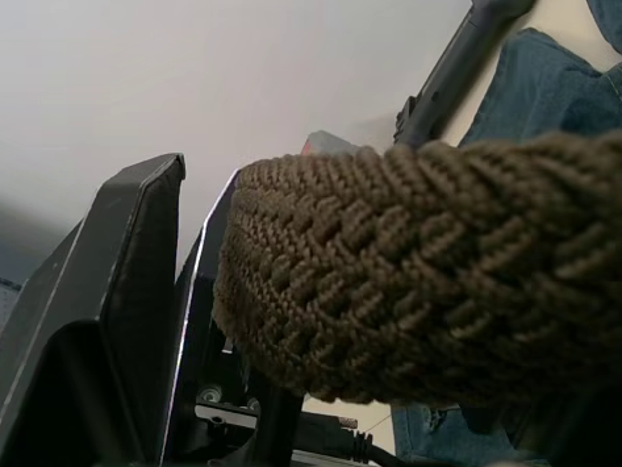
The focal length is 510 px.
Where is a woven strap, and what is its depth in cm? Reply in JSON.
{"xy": [481, 274], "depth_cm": 5.5}
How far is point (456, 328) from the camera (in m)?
0.056
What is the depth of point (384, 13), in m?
0.595
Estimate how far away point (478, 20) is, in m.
0.494
